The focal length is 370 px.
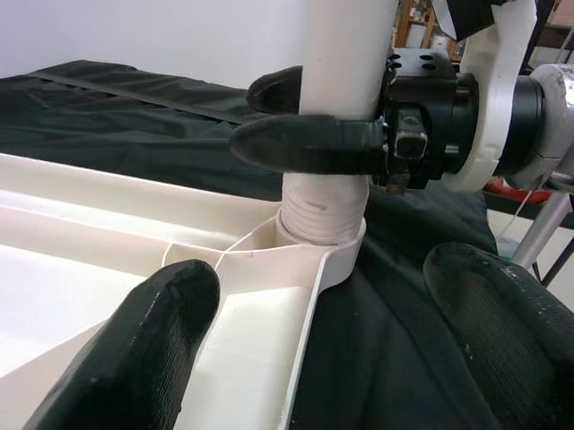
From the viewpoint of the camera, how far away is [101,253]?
0.208 metres

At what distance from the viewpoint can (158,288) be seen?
7.5 cm

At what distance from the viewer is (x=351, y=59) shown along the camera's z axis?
0.159 meters

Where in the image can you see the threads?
(321, 202)

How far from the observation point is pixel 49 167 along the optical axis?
270mm

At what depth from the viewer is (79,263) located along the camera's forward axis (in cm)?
21.3

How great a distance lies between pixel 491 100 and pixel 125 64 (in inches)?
22.93

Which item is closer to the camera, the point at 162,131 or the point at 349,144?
the point at 349,144

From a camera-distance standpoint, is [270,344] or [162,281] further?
[270,344]

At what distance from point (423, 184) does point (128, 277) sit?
166 mm

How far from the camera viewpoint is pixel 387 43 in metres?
0.160

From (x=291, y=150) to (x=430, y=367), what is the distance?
0.147 meters

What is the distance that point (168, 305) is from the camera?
0.072 metres

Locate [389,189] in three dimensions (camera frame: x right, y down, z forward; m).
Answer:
(0.048, -0.012, 0.177)

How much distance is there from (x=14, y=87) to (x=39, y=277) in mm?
408

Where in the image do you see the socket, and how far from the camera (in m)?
(324,245), 0.221 m

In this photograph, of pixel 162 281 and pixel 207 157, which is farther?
pixel 207 157

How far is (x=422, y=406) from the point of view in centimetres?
18.7

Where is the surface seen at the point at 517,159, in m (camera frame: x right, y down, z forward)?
(0.107, -0.026, 0.171)
